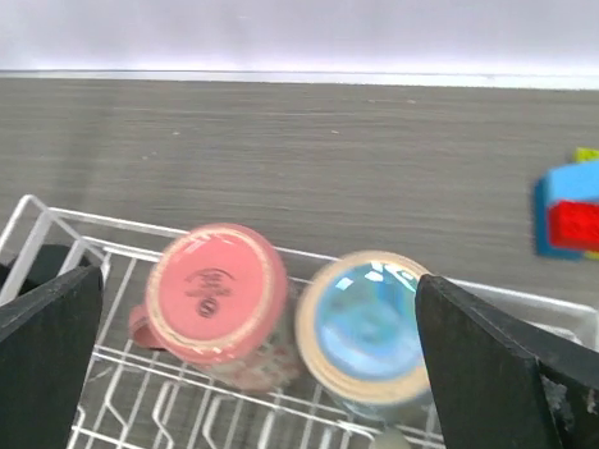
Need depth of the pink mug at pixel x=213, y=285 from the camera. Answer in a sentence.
The camera sees the pink mug at pixel x=213, y=285 at a depth of 321 millimeters.
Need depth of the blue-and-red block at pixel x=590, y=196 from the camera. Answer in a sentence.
The camera sees the blue-and-red block at pixel x=590, y=196 at a depth of 427 millimeters.
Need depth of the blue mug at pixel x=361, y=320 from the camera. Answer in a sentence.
The camera sees the blue mug at pixel x=361, y=320 at a depth of 296 millimeters.
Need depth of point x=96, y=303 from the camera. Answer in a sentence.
The camera sees point x=96, y=303 at a depth of 145 millimeters.
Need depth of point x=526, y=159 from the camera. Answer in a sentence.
The camera sees point x=526, y=159 at a depth of 501 millimeters.
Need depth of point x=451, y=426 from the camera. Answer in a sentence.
The camera sees point x=451, y=426 at a depth of 125 millimeters.
